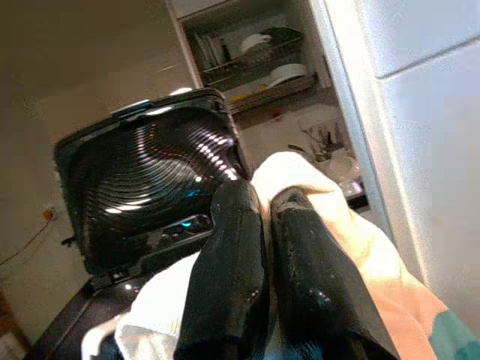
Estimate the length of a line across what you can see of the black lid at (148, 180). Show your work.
Physical size: about 48.1 cm
Endpoints: (69, 212), (237, 145)
Apparent size = sqrt((237 - 69)^2 + (212 - 145)^2) = 181 px
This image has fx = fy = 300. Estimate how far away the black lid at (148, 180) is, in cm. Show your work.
Depth = focal length * physical size / apparent size = 300 * 48.1 / 181 = 79.7 cm
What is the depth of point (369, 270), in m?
0.107
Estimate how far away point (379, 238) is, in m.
0.112
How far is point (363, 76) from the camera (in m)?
0.314
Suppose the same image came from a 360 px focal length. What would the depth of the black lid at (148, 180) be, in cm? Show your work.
Depth = focal length * physical size / apparent size = 360 * 48.1 / 181 = 95.7 cm
